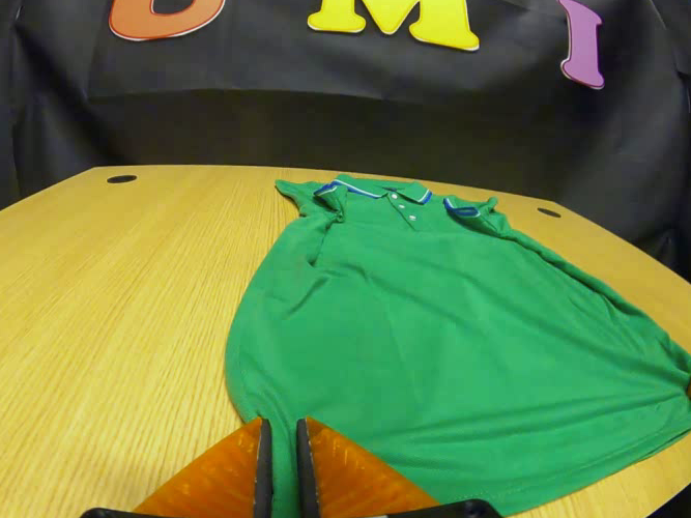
- Find the distance between the spot at pixel (338, 221) and the camera.
a: 52.1 centimeters
b: 76.4 centimeters
c: 24.2 centimeters
d: 35.5 centimeters
- d: 35.5 centimeters
- Say the depth of the wooden table near (46, 320).
a: 59.7 centimeters
b: 15.3 centimeters
c: 30.2 centimeters
d: 117.9 centimeters
- b: 15.3 centimeters
- In terms of distance to the camera, which is greater: the spot at pixel (252, 431) or the spot at pixel (334, 161)?
a: the spot at pixel (252, 431)
b: the spot at pixel (334, 161)
- b: the spot at pixel (334, 161)
- depth from camera for the spot at pixel (513, 155)
a: 63.6 centimeters
b: 13.6 centimeters
c: 29.4 centimeters
- a: 63.6 centimeters
- what is distance of the spot at pixel (385, 64) to the camera
a: 52.3 centimeters
b: 36.7 centimeters
- a: 52.3 centimeters
- Is the spot at pixel (315, 256) further away from the camera than the spot at pixel (83, 420)?
a: Yes
b: No
- a: Yes
